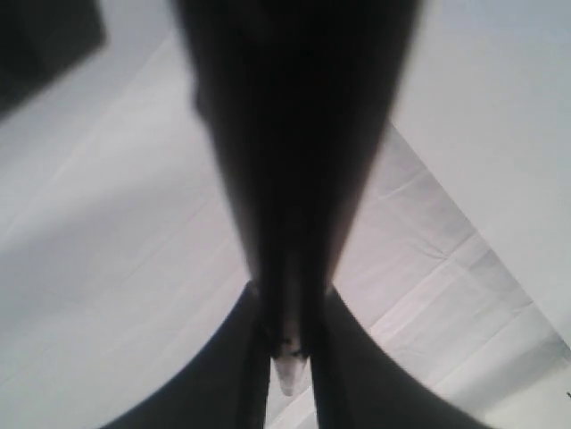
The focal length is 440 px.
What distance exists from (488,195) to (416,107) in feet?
0.31

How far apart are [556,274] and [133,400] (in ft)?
2.00

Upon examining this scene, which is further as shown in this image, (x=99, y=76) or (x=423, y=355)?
(x=423, y=355)

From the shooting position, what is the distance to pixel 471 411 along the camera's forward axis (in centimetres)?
100.3

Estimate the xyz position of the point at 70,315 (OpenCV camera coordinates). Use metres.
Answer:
(-0.278, 0.157, 0.575)

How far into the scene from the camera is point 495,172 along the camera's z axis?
0.28m

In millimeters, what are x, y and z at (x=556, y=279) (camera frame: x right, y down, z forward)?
(247, 77, 403)

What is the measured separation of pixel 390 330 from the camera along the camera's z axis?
0.77 m

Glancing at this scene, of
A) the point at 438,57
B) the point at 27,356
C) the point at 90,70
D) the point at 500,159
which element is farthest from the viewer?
the point at 27,356

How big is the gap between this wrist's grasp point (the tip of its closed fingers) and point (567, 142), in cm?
12.1

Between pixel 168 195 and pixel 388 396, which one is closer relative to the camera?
pixel 388 396

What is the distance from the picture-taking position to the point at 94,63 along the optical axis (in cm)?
43.3

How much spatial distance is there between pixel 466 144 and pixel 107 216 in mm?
404

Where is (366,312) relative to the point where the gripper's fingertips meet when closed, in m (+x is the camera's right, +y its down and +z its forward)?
(0.134, 0.164, 0.611)

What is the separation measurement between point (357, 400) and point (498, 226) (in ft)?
1.41

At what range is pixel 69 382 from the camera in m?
0.63

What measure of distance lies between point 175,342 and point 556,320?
0.57 meters

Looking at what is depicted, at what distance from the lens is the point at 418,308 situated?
76.7 centimetres

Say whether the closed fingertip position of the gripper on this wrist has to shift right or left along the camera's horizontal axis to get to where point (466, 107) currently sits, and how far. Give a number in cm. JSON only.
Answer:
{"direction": "right", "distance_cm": 9.5}

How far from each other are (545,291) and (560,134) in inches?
16.96

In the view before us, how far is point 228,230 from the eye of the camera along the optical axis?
1.895 feet

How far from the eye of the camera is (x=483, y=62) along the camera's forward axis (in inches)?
6.83

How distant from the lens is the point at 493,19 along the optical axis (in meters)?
0.14

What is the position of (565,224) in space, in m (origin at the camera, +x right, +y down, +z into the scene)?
(0.154, 0.017, 0.243)

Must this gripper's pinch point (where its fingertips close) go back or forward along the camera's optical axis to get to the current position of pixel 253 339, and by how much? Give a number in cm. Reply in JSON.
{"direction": "back", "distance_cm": 3.3}

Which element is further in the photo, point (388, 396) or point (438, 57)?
point (438, 57)

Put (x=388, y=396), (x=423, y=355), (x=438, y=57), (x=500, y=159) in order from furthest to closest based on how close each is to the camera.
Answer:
(x=423, y=355)
(x=500, y=159)
(x=438, y=57)
(x=388, y=396)
